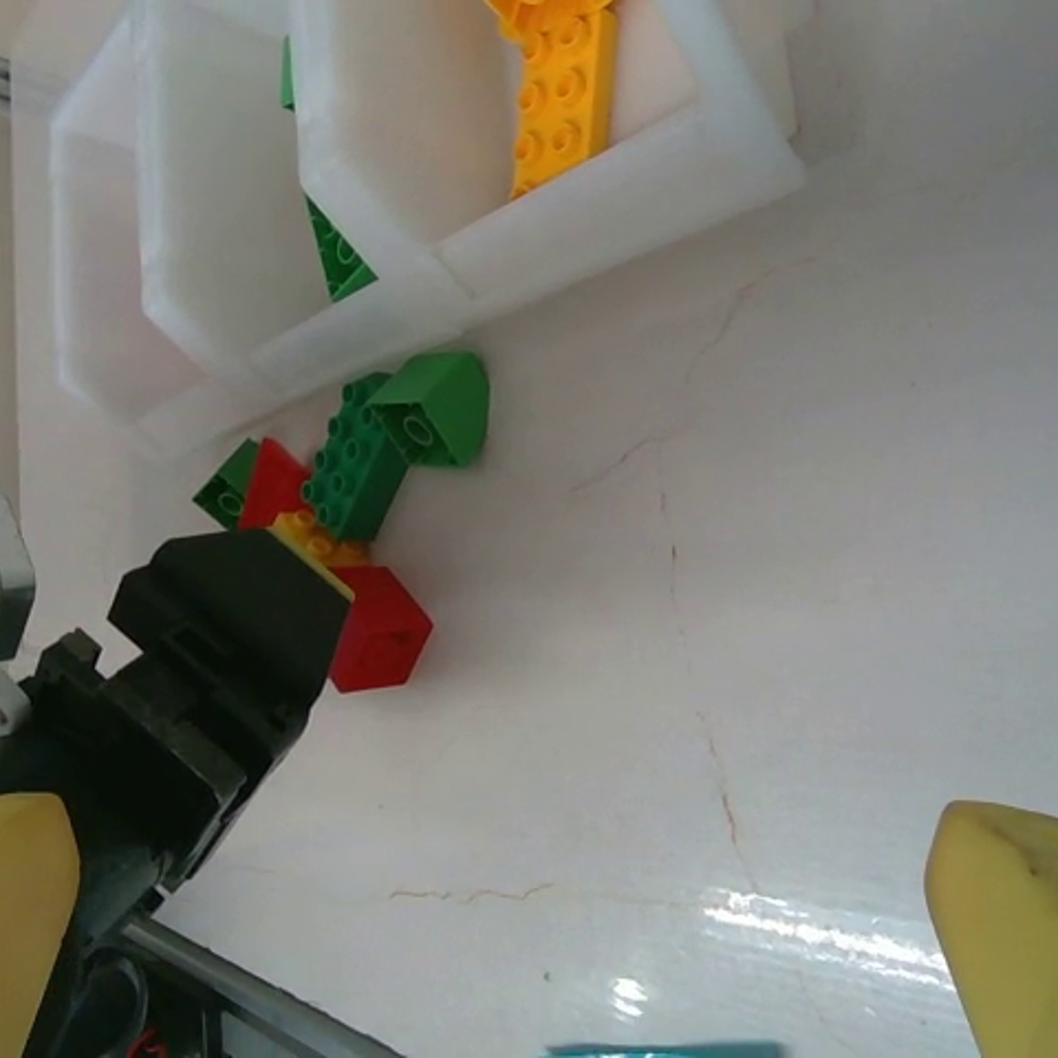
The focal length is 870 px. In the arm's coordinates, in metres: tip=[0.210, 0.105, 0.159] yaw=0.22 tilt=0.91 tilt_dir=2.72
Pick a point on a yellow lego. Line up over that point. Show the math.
Yellow lego: at (569, 60)
Spot straight below the gripper: (970, 688)
Gap right in the image: about -0.107 m
Gap up in the image: about 0.184 m
Image right, in the arm's axes = (cos(yaw), sin(yaw)) = (cos(0.22), sin(0.22)) = (0.976, 0.218)
Image up, in the arm's axes = (-sin(yaw), cos(yaw)) = (-0.218, 0.976)
Move = gap right * image right + gap up * image up = -0.107 * (0.976, 0.218) + 0.184 * (-0.218, 0.976) = (-0.145, 0.156) m
Goal = tip + move = (0.210, 0.105) + (-0.145, 0.156) = (0.065, 0.261) m
Distance to move = sqrt((-0.145)^2 + 0.156^2) = 0.213 m
Lined up before the move (within 0.02 m)? 0.213 >= 0.02, so no
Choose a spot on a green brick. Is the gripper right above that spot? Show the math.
Green brick: at (433, 408)
Spot straight below the gripper: (970, 688)
Gap right in the image: about -0.161 m
Gap up in the image: about 0.079 m
Image right, in the arm's axes = (cos(yaw), sin(yaw)) = (cos(0.22), sin(0.22)) = (0.976, 0.218)
Image up, in the arm's axes = (-sin(yaw), cos(yaw)) = (-0.218, 0.976)
Move = gap right * image right + gap up * image up = -0.161 * (0.976, 0.218) + 0.079 * (-0.218, 0.976) = (-0.174, 0.042) m
Goal = tip + move = (0.210, 0.105) + (-0.174, 0.042) = (0.036, 0.147) m
Distance to move = sqrt((-0.174)^2 + 0.042^2) = 0.179 m
Lined up (within 0.02 m)? 0.179 >= 0.02, so no
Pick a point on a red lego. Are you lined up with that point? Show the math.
Red lego: at (389, 629)
Spot straight below the gripper: (970, 688)
Gap right in the image: about -0.194 m
Gap up in the image: about 0.001 m
Image right, in the arm's axes = (cos(yaw), sin(yaw)) = (cos(0.22), sin(0.22)) = (0.976, 0.218)
Image up, in the arm's axes = (-sin(yaw), cos(yaw)) = (-0.218, 0.976)
Move = gap right * image right + gap up * image up = -0.194 * (0.976, 0.218) + 0.001 * (-0.218, 0.976) = (-0.190, -0.041) m
Goal = tip + move = (0.210, 0.105) + (-0.190, -0.041) = (0.020, 0.064) m
Distance to move = sqrt((-0.190)^2 + (-0.041)^2) = 0.194 m
Lined up (within 0.02 m)? 0.194 >= 0.02, so no
